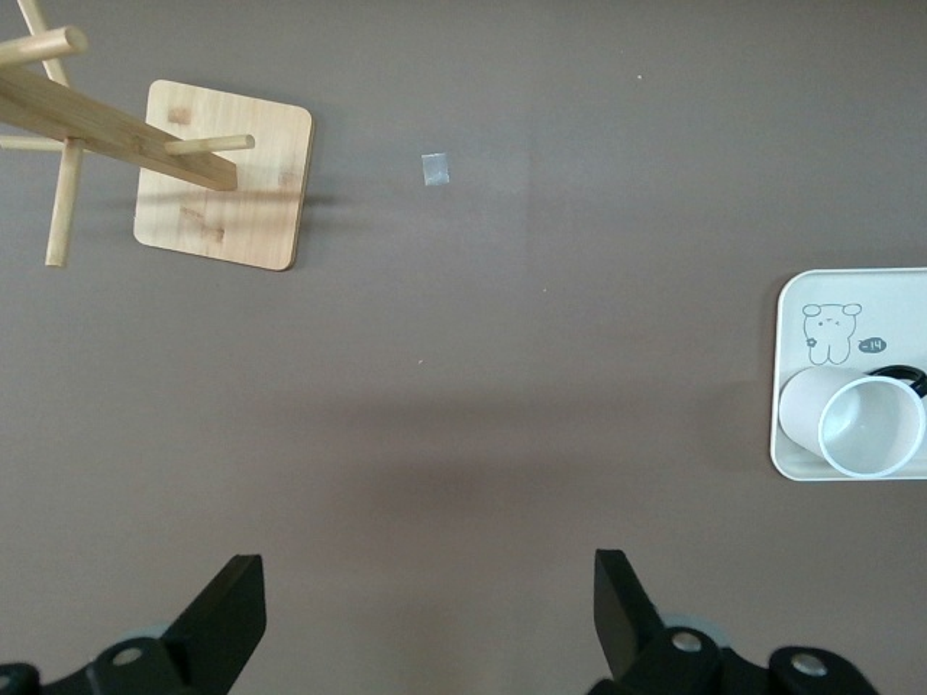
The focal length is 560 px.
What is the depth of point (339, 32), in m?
0.54
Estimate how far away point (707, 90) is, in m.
0.54
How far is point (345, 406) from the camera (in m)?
0.59
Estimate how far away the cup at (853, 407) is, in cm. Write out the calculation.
Physical span ≈ 10.6 cm
Endpoints: (853, 369), (853, 477)
Span in the image = 477 − 369 = 108 px
Depth = focal length × physical span / span in the image = 560 × 10.6 / 108 = 55.0 cm
